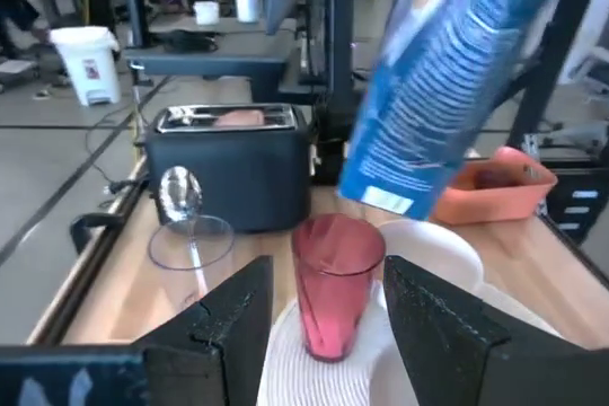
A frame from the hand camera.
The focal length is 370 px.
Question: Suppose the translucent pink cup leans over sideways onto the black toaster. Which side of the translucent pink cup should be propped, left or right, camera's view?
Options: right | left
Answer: left

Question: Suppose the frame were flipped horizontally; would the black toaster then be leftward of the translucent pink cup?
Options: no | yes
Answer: no

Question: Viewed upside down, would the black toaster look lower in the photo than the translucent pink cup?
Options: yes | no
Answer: yes

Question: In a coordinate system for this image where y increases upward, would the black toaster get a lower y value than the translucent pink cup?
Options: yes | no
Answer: no

